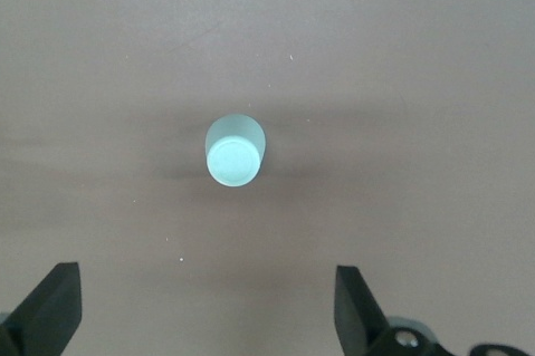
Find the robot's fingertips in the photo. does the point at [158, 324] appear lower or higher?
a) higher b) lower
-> b
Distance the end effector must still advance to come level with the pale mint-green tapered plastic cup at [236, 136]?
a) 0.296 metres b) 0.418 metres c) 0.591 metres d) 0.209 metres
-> a
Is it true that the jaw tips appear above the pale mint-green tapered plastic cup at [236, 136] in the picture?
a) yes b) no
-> b
